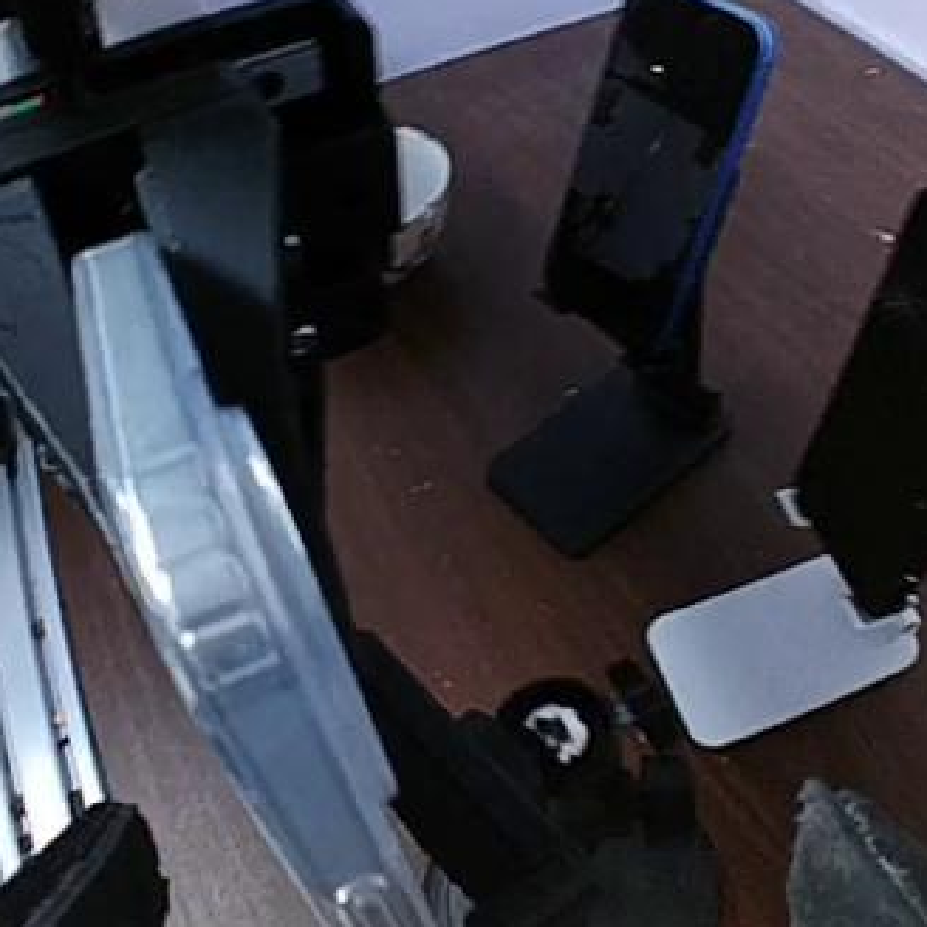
If this image were rotated 180 degrees, which side of the gripper would the phone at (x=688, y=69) be on, right or left?
Answer: Left.
For someone facing the lens head-on, which arm, left or right, would have to reach across their body to touch the phone?
Answer: Right.
